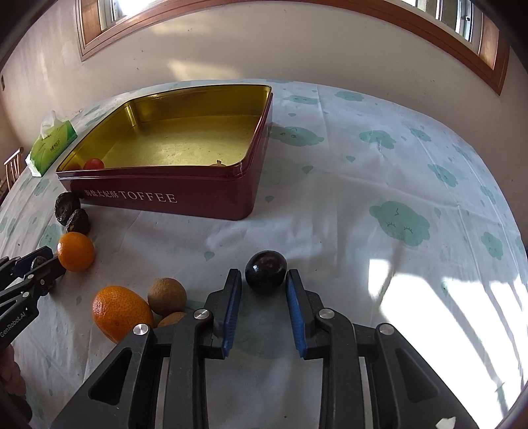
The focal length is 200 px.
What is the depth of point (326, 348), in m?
0.06
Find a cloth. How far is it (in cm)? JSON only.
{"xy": [429, 297], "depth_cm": 11.4}
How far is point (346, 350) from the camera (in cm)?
5.4
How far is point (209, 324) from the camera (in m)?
0.07
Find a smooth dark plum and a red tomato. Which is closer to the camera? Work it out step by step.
Smooth dark plum: at (266, 271), depth ≈ 11.1 cm
Red tomato: at (93, 163), depth ≈ 17.3 cm
Depths: 11.1 < 17.3
Closer to the camera: smooth dark plum
